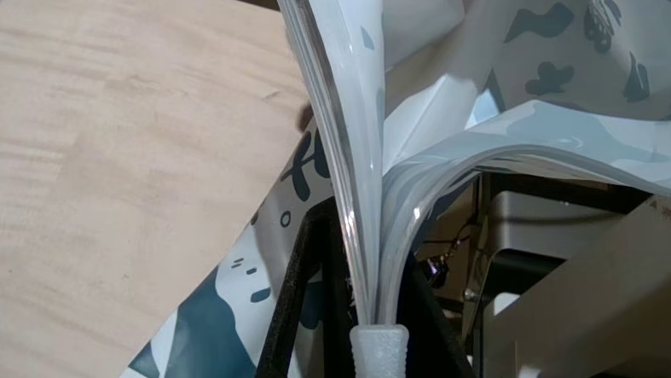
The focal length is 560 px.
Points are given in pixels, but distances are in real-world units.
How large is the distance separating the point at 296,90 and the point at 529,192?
0.714 feet

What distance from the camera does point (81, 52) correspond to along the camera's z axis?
30.9 centimetres

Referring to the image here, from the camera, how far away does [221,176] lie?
286 mm

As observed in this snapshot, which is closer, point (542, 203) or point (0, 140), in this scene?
point (0, 140)

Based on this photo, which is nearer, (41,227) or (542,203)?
(41,227)

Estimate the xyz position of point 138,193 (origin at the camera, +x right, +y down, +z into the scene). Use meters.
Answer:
(-0.098, 0.002, 0.270)

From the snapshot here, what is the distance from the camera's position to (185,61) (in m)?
0.322

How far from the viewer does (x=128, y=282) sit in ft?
0.800

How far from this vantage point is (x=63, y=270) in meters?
0.240

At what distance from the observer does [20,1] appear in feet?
1.047

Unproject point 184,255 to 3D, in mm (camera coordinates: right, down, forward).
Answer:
(-72, 32, 258)

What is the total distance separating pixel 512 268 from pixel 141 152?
0.911 ft

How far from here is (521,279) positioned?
415mm

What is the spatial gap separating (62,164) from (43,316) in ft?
0.261

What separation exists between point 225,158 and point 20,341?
131mm

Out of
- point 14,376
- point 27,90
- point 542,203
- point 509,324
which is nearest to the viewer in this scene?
point 14,376

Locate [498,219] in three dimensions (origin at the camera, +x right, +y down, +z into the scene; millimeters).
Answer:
(122, 24, 428)

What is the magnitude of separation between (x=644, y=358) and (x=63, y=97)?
13.15 inches

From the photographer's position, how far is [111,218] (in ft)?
0.850

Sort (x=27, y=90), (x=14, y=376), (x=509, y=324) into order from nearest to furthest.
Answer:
(x=14, y=376) → (x=27, y=90) → (x=509, y=324)

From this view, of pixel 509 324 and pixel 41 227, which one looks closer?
pixel 41 227

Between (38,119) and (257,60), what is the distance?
0.126 m

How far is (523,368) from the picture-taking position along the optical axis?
32.8cm
